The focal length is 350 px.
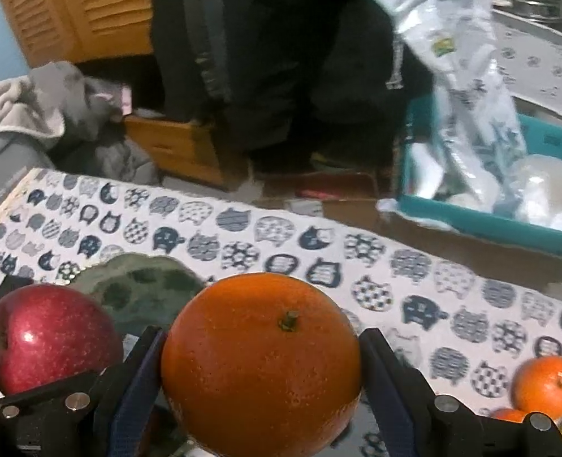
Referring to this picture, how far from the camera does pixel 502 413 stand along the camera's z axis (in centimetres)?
22.8

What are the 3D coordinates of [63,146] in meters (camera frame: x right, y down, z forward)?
(-0.531, -0.209, 0.723)

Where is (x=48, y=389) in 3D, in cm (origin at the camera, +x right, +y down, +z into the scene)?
(-8.8, 6.1, 10.1)

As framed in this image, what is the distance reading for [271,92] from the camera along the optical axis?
52.3 cm

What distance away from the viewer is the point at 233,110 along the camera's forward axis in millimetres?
553

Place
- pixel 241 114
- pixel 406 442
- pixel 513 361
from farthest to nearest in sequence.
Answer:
pixel 241 114
pixel 513 361
pixel 406 442

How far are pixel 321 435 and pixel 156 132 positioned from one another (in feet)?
3.094

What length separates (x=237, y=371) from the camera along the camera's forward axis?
0.085 metres

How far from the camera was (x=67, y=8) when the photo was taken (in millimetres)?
647

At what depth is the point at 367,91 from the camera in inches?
20.78

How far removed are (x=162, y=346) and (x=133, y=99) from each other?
1.023 m

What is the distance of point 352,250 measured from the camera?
34.8 cm

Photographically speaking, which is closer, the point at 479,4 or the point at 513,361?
the point at 513,361

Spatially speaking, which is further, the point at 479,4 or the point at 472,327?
the point at 479,4

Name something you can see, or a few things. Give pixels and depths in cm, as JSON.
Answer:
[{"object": "apple", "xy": [50, 337], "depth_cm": 11.8}, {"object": "teal bin", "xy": [553, 219], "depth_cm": 39.9}, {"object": "plate", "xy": [147, 292], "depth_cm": 37.6}, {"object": "cat-print tablecloth", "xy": [446, 310], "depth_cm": 30.9}, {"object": "small tangerine", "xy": [544, 386], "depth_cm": 21.1}]

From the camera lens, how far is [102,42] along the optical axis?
2.332 ft

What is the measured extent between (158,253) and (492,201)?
18.35 inches

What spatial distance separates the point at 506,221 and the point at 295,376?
0.430m
